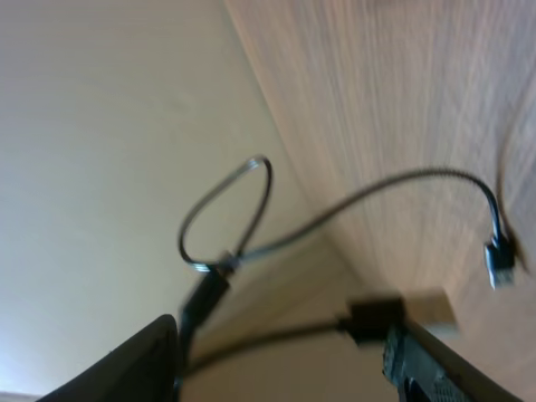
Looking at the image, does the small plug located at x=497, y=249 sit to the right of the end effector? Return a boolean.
True
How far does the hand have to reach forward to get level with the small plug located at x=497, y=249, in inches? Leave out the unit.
4.3
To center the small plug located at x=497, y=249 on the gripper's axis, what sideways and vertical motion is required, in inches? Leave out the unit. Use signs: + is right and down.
4.8, 1.7
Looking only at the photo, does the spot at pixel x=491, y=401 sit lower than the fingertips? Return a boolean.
True
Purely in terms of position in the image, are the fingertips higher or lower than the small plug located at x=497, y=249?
Lower
